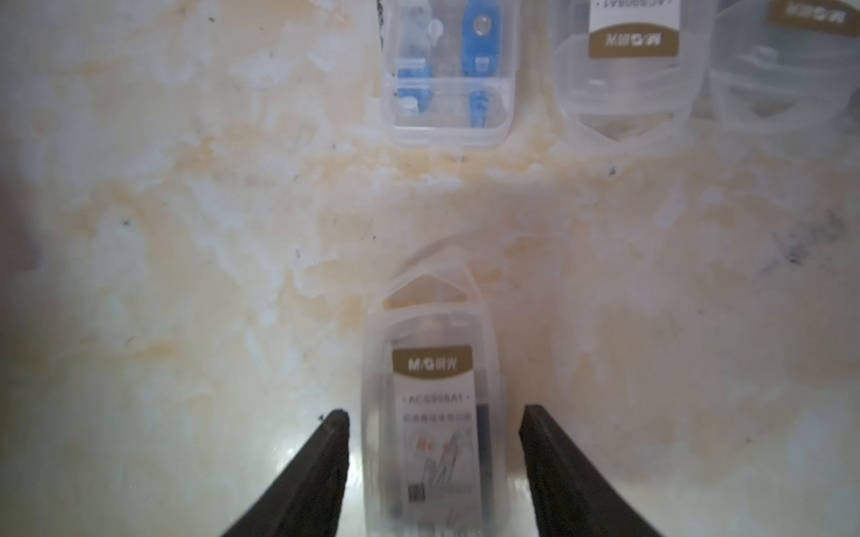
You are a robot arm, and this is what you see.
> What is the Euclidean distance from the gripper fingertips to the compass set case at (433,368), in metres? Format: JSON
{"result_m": 0.022}
